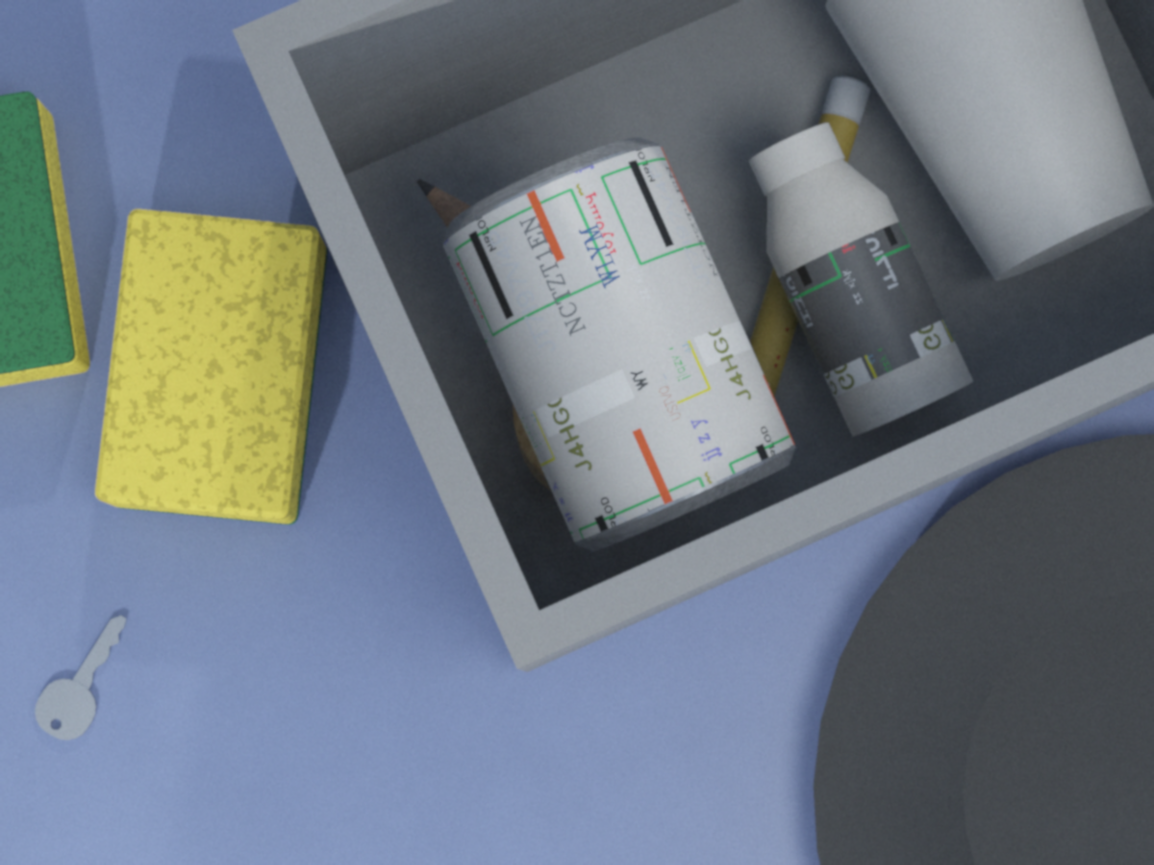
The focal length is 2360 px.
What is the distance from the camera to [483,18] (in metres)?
0.731

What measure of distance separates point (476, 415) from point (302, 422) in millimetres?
62

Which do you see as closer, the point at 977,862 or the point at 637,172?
the point at 637,172

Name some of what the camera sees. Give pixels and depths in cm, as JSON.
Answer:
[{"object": "bottle", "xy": [854, 284], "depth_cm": 78.3}, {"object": "sponge", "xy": [212, 367], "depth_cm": 80.4}]

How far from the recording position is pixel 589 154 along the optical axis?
70.1cm

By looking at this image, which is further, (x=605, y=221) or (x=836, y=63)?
(x=836, y=63)

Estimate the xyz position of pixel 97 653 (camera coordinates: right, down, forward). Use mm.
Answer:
(-167, 77, 826)

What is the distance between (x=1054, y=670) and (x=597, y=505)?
21.0 centimetres

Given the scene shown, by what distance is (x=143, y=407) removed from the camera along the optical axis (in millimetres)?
803

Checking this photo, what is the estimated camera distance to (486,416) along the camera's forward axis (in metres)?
0.834

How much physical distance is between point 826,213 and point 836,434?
89mm

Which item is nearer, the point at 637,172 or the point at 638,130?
the point at 637,172

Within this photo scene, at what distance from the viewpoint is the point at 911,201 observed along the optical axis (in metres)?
0.843

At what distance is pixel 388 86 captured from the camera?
75.9 cm

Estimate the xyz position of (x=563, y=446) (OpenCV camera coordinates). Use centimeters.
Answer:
(-0.4, 0.4, 70.6)

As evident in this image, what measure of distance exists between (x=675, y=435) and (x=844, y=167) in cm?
15.0

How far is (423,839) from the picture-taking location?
822 millimetres

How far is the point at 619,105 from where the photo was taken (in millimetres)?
846
